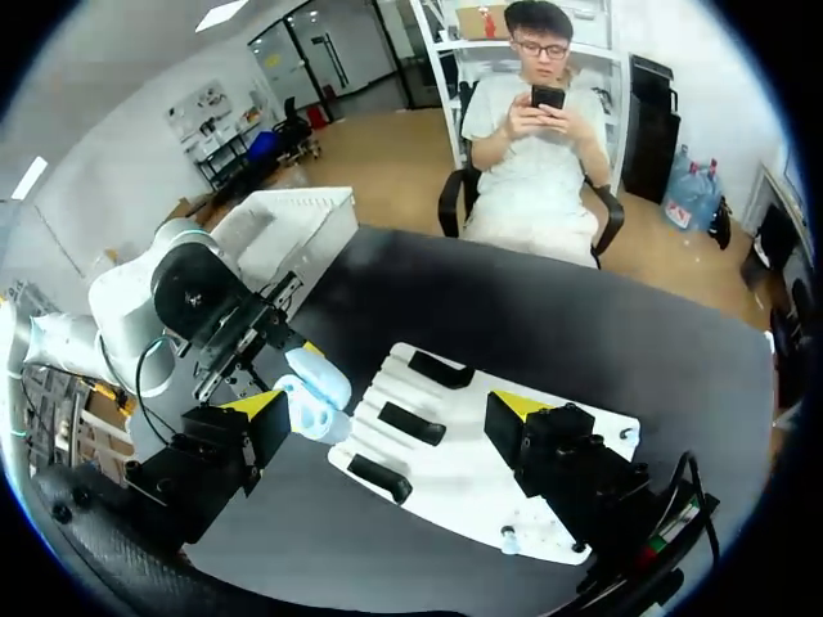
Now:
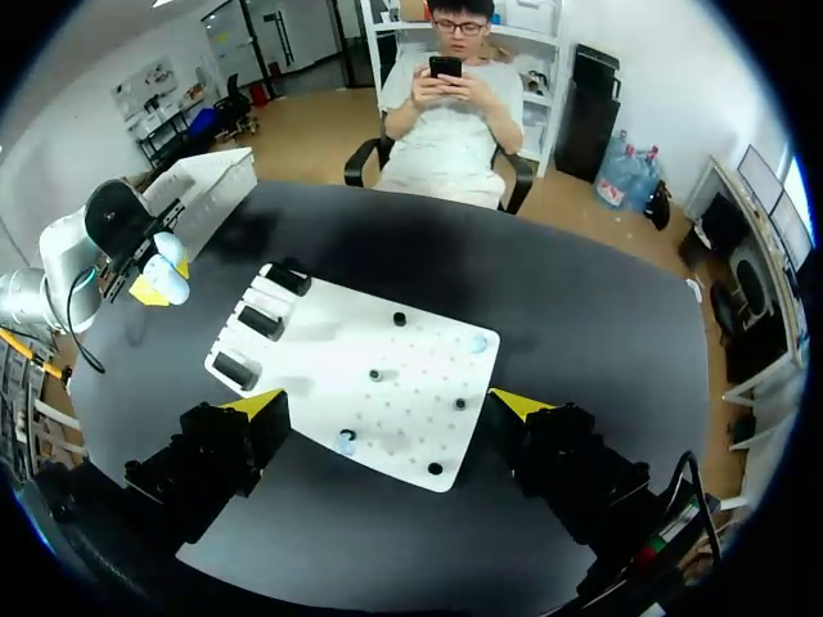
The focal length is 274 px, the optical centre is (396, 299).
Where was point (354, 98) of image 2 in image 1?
[415, 120]
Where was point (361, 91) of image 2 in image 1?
[422, 113]
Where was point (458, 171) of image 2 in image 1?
[554, 210]
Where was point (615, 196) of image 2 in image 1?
[683, 217]
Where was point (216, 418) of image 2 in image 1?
on the gripper
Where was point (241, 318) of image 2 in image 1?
[383, 417]
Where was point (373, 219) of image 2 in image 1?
[515, 290]
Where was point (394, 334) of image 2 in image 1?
hidden
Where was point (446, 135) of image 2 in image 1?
[539, 168]
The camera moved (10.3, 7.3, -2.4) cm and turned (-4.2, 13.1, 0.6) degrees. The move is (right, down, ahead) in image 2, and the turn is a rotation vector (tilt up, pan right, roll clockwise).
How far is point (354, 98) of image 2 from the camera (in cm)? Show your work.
In image 1: (415, 120)
Lens distortion: too large to triangulate
Depth by eye ≈ 261.6 cm
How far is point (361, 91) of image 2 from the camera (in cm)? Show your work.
In image 1: (422, 113)
Lens distortion: too large to triangulate
Depth by eye ≈ 276.6 cm
